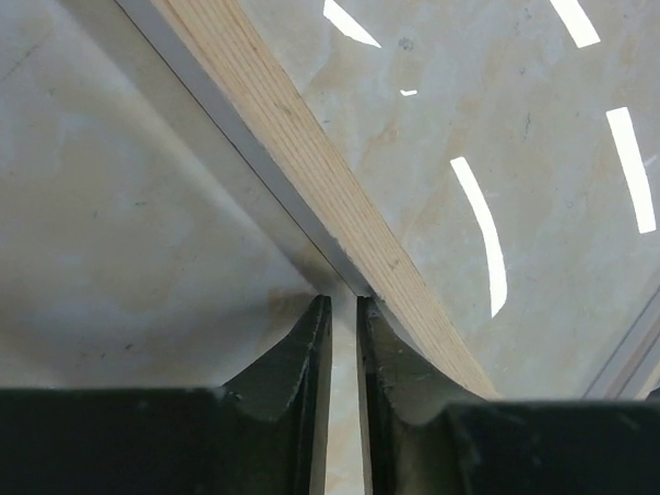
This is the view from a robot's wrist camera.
- the depth at the spot at (x=439, y=337)?
- 7.2 in
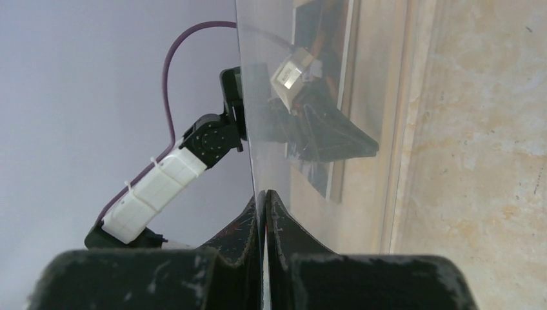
- the depth at the spot at (x=466, y=69)?
- 10.8 in
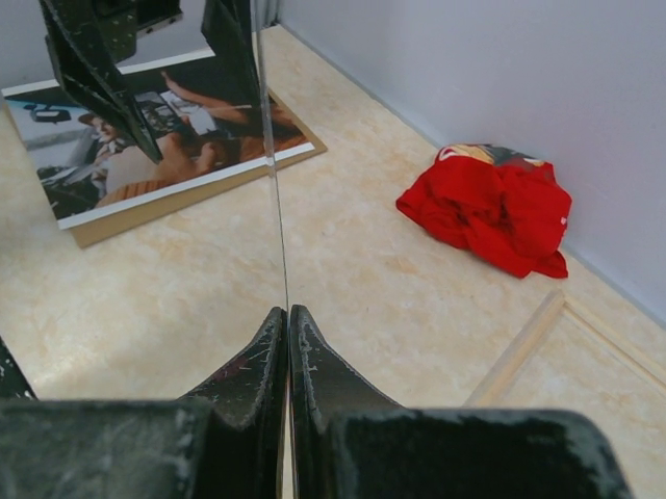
- the depth at the spot at (x=6, y=107)?
- 25.5 in
